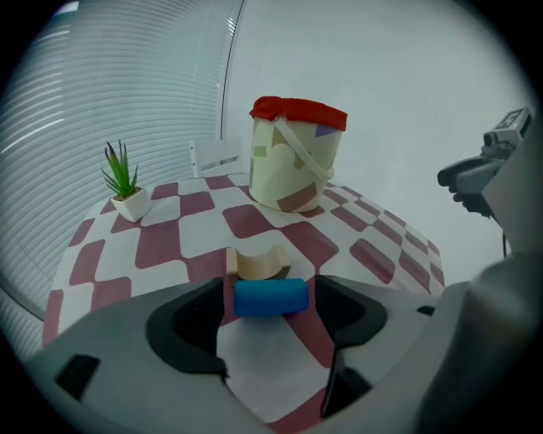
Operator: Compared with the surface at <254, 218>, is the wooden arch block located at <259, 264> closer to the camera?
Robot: Yes
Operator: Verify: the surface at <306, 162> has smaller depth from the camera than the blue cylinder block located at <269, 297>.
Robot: No
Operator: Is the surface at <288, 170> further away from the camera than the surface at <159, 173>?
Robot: No
